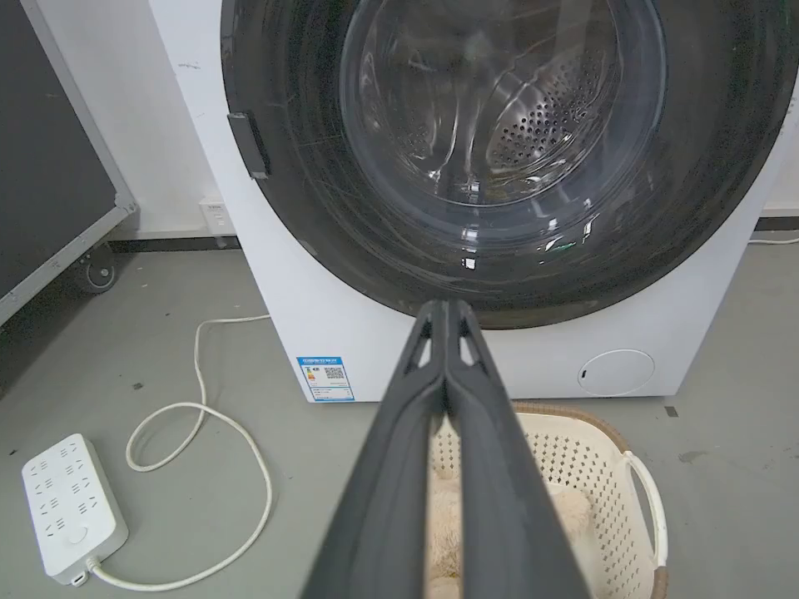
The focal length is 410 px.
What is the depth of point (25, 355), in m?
0.865
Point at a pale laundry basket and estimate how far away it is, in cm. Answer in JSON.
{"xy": [583, 458], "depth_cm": 51.8}
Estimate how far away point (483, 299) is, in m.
0.475
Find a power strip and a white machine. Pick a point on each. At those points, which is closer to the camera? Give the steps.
Power strip: pixel (77, 521), depth ≈ 54.4 cm
White machine: pixel (503, 155), depth ≈ 45.5 cm
Comparison: 45.5 < 54.4
Closer: white machine
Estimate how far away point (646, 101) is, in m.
0.397
